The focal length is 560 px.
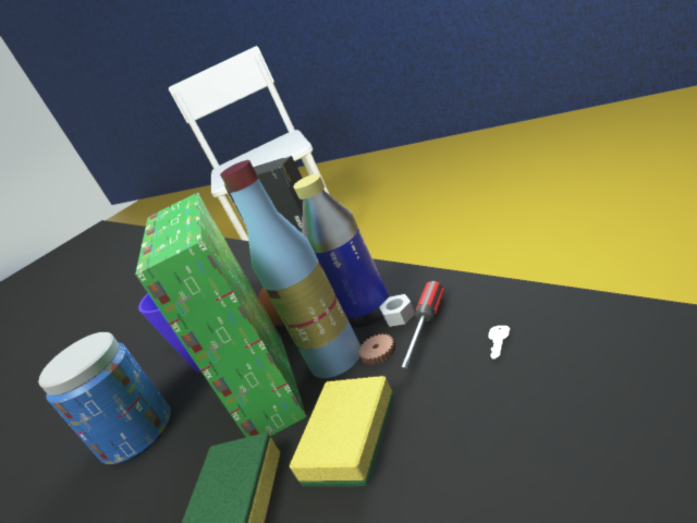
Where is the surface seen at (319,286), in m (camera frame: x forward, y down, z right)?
(0.539, 0.024, -0.028)

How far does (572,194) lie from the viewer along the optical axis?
2.00m

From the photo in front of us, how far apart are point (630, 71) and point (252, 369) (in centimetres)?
253.4

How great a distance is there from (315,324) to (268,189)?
0.20 metres

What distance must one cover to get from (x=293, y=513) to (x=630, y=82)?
2607 millimetres

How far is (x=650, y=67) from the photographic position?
2398 mm

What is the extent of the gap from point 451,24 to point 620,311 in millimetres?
2535

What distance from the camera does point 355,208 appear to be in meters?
2.71

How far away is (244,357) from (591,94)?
2.57m

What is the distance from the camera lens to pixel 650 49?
236.1 cm

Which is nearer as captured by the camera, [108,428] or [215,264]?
[215,264]

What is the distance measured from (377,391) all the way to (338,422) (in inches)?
1.70

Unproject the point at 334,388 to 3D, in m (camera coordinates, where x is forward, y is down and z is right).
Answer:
(0.514, 0.117, -0.013)

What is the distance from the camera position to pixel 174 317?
0.47 meters

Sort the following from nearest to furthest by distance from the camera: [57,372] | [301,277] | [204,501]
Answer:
[204,501] < [301,277] < [57,372]

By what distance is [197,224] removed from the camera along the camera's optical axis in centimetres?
48.9

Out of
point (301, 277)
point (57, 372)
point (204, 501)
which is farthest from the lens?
point (57, 372)

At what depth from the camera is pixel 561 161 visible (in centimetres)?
225.3

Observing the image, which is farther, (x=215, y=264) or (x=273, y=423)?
(x=273, y=423)

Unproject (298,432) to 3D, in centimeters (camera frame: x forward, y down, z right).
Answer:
(52.3, 16.0, -4.7)

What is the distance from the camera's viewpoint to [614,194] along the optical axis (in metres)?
1.88

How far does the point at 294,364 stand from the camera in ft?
2.04
